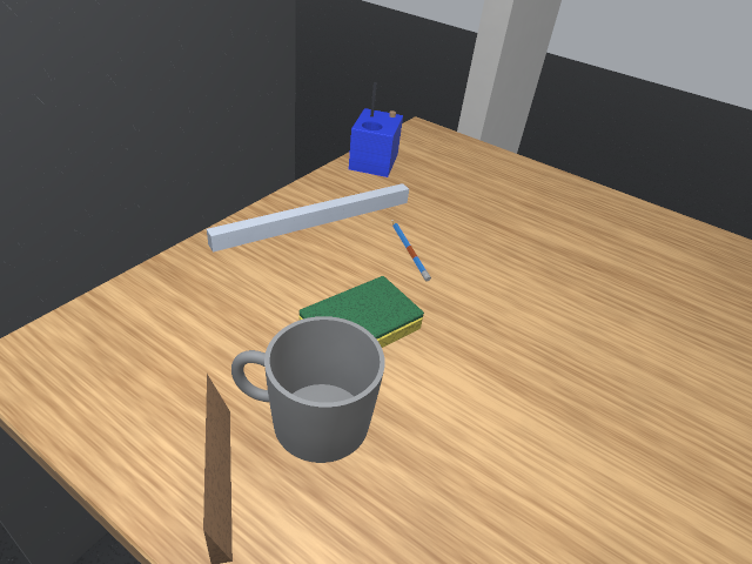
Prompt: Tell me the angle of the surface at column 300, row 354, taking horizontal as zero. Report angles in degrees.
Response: 86

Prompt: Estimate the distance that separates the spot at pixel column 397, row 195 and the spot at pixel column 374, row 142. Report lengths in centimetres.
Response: 9.6

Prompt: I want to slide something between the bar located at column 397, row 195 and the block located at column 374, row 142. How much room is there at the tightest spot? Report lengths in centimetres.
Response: 5.7

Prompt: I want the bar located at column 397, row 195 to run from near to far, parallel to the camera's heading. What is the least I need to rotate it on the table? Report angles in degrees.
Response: 53

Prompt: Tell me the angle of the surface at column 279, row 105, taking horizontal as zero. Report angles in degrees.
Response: 90

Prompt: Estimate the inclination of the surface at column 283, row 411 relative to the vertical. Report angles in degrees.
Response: 3

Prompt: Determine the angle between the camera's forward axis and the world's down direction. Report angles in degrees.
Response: 50

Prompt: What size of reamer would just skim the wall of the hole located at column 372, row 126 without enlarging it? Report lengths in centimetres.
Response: 3.0

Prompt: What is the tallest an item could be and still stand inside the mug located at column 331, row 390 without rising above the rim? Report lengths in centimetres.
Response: 7.7

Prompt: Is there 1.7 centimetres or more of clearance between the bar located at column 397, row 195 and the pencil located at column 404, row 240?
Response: Yes.

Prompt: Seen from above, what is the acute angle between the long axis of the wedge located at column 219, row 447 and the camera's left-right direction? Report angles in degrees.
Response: 78

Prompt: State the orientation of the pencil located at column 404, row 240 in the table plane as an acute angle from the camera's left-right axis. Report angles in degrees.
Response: 72

